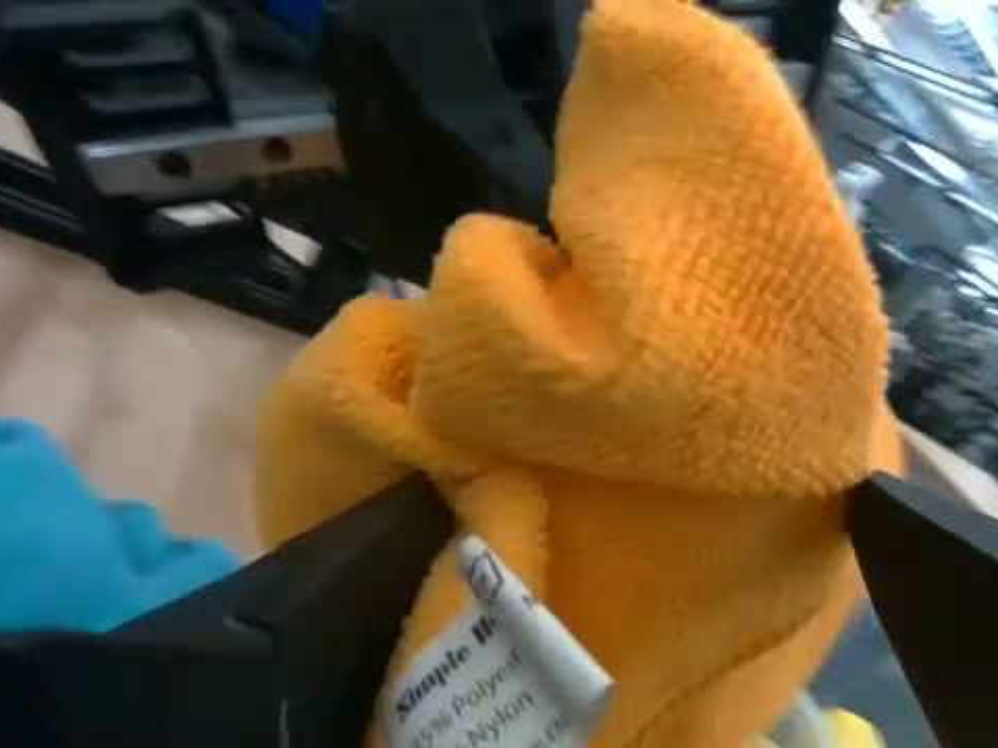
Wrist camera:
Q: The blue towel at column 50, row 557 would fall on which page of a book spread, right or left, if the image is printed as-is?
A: left
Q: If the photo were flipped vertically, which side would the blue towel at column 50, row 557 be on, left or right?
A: left
